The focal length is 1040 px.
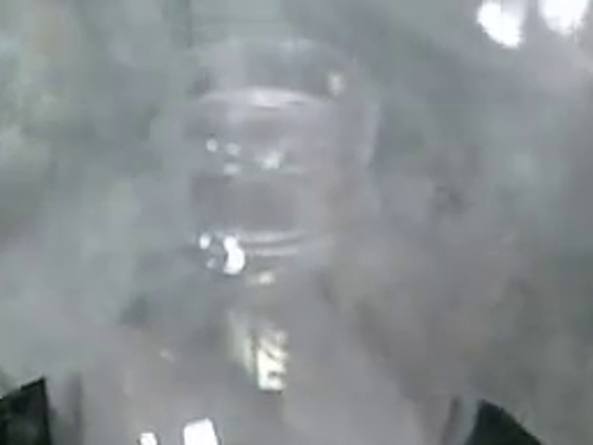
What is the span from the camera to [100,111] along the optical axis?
11.8 cm

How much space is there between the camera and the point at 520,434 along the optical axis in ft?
0.411

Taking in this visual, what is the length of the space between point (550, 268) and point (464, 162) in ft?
0.059

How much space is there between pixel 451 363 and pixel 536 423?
0.059 feet

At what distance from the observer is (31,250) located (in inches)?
4.95

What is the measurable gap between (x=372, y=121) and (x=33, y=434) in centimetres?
5.4

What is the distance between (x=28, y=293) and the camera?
12.9 centimetres

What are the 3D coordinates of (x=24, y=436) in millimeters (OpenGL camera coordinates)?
(-32, -25, -119)

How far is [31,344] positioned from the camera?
0.429ft

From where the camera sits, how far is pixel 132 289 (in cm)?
12.4

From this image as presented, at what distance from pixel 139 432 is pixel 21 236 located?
1.11 inches

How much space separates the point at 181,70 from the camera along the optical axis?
0.116m

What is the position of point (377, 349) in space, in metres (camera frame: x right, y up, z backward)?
(0.010, -0.015, -0.125)

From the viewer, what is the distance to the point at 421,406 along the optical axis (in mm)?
128

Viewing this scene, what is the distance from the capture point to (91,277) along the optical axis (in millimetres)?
127

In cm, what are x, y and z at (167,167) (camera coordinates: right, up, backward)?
(-1.5, 0.7, -12.2)

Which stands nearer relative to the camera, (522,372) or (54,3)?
(54,3)

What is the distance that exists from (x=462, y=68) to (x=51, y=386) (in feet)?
0.206
